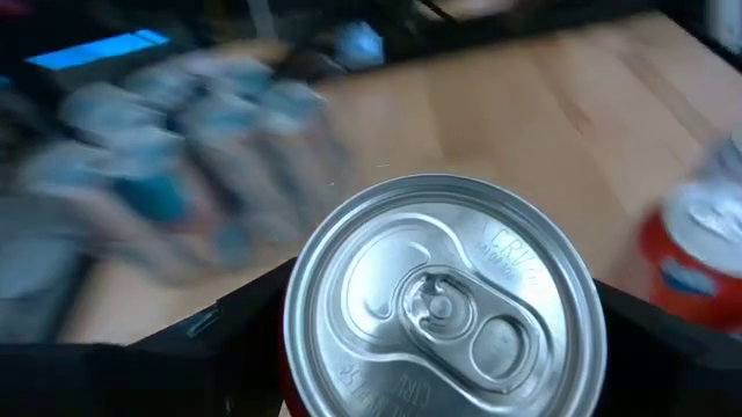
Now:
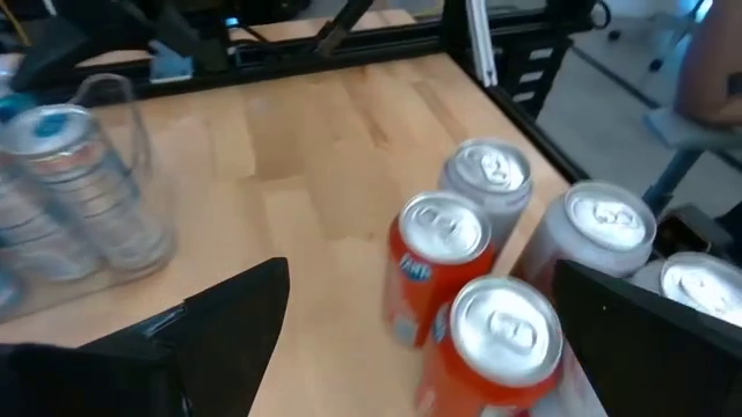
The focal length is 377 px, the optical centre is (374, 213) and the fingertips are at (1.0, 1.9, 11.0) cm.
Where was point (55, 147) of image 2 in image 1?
[287, 122]
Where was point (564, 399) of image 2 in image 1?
out of view
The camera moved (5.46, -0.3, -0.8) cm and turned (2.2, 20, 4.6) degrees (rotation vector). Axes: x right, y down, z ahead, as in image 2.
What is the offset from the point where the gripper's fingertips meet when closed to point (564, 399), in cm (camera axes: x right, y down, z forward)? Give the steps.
Match in image 1: out of view, so can't triangulate
Estimated depth ≈ 18.1 cm
Right of the camera ≈ 9.2 cm
Down from the camera ≈ 9.1 cm
From the fingertips = (right, down, depth) − fingertips = (9.2, 9.1, 18.1) − (1.0, 1.9, 11.0) = (8.2, 7.2, 7.1) cm
Between the fingers? no
